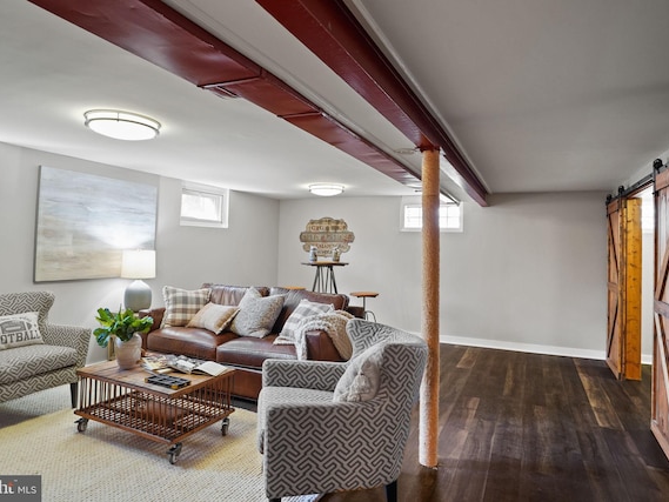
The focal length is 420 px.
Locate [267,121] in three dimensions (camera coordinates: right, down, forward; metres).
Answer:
(-0.48, -0.92, 3.03)

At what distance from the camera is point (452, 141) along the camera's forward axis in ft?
10.5

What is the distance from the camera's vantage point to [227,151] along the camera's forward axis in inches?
156

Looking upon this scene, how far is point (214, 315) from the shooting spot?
4.33 m

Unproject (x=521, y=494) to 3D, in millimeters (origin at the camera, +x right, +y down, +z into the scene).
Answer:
(1060, 1380, 2404)

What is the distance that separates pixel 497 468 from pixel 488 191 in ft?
13.5

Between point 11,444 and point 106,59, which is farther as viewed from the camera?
point 11,444

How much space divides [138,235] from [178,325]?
139cm

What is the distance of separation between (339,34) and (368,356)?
4.75ft

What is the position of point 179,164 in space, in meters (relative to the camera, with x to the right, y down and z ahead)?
(-1.69, -0.95, 4.64)

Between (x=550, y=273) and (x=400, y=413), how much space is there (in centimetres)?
469

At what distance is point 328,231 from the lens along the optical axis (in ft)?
24.2

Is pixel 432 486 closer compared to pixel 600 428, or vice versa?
pixel 432 486

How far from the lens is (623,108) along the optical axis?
2483 millimetres

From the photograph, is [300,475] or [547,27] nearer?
[547,27]

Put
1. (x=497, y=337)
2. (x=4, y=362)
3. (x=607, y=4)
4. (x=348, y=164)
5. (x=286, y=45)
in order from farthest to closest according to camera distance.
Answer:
1. (x=497, y=337)
2. (x=348, y=164)
3. (x=4, y=362)
4. (x=286, y=45)
5. (x=607, y=4)

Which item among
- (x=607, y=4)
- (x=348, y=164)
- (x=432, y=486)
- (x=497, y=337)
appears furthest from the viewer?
(x=497, y=337)

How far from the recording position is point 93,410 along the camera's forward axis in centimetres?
306

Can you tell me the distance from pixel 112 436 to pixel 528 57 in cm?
343

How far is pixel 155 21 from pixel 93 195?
3786 mm

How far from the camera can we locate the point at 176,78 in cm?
229

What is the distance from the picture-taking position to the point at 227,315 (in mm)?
4286

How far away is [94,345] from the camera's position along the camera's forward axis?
4.73 meters
